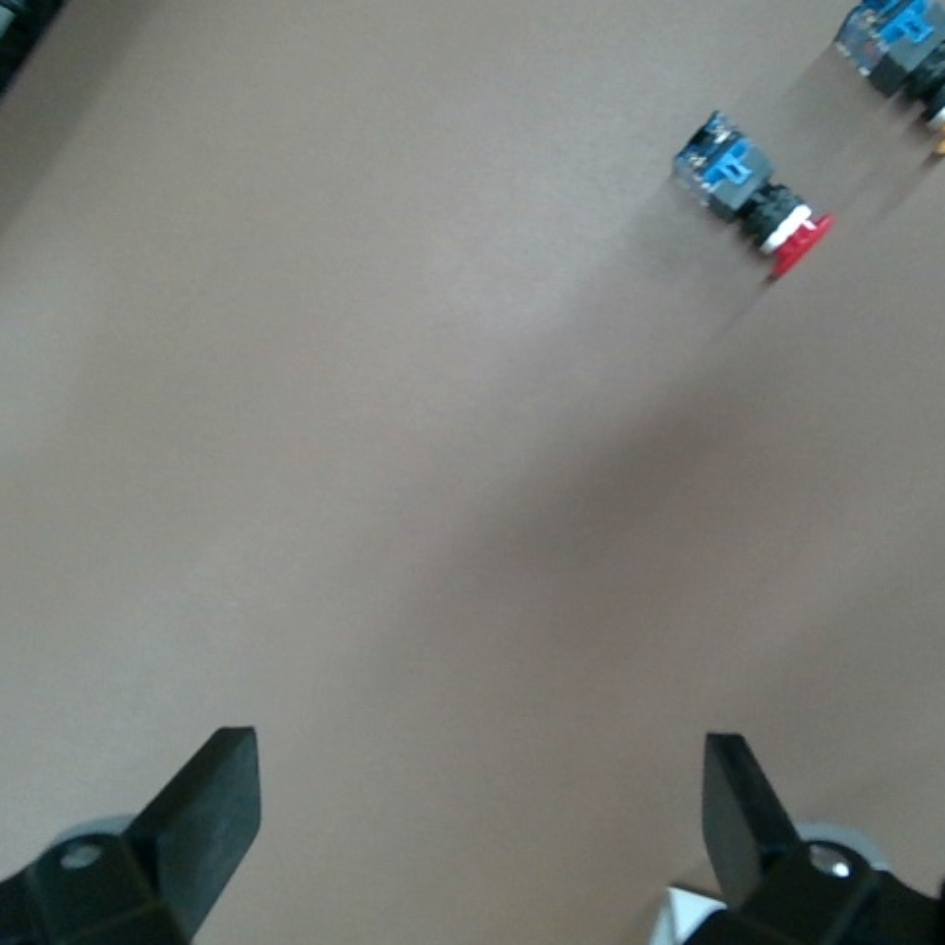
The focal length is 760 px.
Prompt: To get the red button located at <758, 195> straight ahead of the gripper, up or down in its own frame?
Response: up

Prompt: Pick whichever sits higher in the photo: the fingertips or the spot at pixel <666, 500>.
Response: the spot at pixel <666, 500>

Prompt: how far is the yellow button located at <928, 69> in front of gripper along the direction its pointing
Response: about 20.8 cm

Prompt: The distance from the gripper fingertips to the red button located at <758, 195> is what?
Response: about 30.1 cm

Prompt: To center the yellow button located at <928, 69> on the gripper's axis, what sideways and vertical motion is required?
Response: right 19.1 cm, up 22.3 cm

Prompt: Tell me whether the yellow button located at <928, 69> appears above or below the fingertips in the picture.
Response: above

